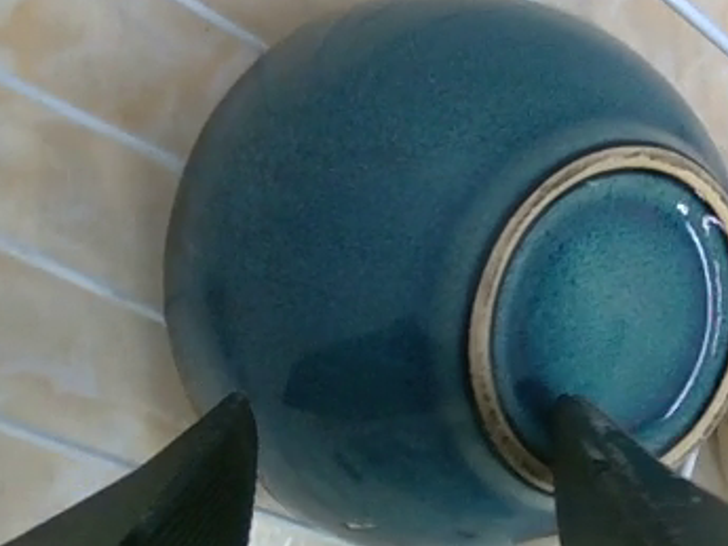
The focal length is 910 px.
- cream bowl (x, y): not visible
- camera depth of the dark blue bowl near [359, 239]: 14.8 centimeters
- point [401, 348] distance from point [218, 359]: 4.2 centimeters
